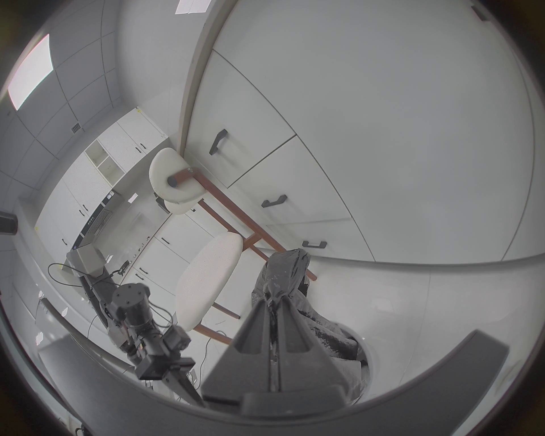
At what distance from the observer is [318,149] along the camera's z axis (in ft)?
0.761

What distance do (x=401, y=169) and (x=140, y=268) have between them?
1862 millimetres

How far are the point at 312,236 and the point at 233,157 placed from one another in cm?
35.0

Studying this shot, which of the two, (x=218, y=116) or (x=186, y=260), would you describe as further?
(x=186, y=260)

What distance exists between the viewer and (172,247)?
4.357 feet

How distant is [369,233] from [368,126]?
259 mm

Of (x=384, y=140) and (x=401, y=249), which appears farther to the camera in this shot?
(x=401, y=249)

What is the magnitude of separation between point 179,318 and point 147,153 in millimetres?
1906

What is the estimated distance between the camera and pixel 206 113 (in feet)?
0.916

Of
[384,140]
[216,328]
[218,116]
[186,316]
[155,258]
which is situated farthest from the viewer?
[155,258]

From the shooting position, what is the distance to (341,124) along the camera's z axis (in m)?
0.178

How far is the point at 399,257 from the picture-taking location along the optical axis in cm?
32.2

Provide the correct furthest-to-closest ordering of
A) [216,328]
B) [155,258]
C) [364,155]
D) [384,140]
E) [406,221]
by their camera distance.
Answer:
1. [155,258]
2. [216,328]
3. [406,221]
4. [364,155]
5. [384,140]

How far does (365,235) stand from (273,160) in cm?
29.1

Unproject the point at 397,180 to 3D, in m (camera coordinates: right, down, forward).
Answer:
(0.203, -0.061, 0.189)

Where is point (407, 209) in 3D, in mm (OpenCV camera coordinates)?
(252, -17, 212)

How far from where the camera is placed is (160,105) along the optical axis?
1064 mm

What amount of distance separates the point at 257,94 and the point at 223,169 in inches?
10.94

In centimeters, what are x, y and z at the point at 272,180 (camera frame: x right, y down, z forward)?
(0.1, -9.6, 36.6)

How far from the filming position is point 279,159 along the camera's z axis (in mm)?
296

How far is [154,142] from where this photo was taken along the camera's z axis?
139.5 centimetres

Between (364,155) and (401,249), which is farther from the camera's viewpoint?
(401,249)

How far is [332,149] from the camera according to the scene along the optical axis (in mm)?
217
